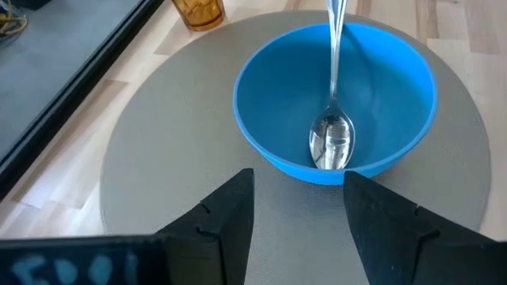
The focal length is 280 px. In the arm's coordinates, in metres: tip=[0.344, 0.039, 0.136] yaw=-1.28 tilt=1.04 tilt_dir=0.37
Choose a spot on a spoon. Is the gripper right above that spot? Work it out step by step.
Spoon: pixel (333, 122)
Going straight down, the gripper lands at: (311, 265)
Gap right in the picture ≈ 0.028 m
Gap up in the picture ≈ 0.105 m
Picture right, in the arm's axes = (cos(yaw), sin(yaw)) = (cos(-1.28), sin(-1.28)) = (0.287, -0.958)
Picture up, in the arm's axes = (-sin(yaw), cos(yaw)) = (0.958, 0.287)
Move = gap right × picture right + gap up × picture up = 0.028 × (0.287, -0.958) + 0.105 × (0.958, 0.287) = (0.109, 0.003) m
New position = tip + move = (0.344, 0.039) + (0.109, 0.003) = (0.453, 0.042) m
Distance to move = √(0.109² + 0.003²) = 0.109 m
Lined up (within 0.02 m)? 0.109 ≥ 0.02, so no
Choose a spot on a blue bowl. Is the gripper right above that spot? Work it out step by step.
Blue bowl: pixel (265, 97)
Going straight down, the gripper lands at: (311, 265)
Gap right in the picture ≈ -0.029 m
Gap up in the picture ≈ 0.129 m
Picture right, in the arm's axes = (cos(yaw), sin(yaw)) = (cos(-1.28), sin(-1.28)) = (0.287, -0.958)
Picture up, in the arm's axes = (-sin(yaw), cos(yaw)) = (0.958, 0.287)
Move = gap right × picture right + gap up × picture up = -0.029 × (0.287, -0.958) + 0.129 × (0.958, 0.287) = (0.115, 0.065) m
New position = tip + move = (0.344, 0.039) + (0.115, 0.065) = (0.459, 0.104) m
Distance to move = √(0.115² + 0.065²) = 0.132 m
Lined up (within 0.02 m)? 0.132 ≥ 0.02, so no
